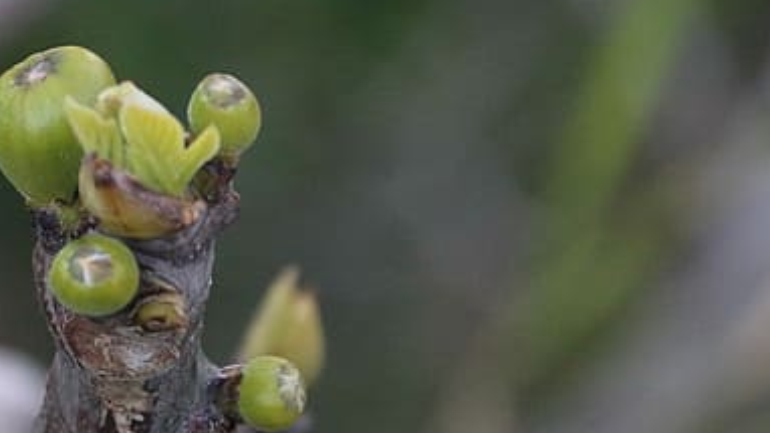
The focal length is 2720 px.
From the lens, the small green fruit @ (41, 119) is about 260 mm away.
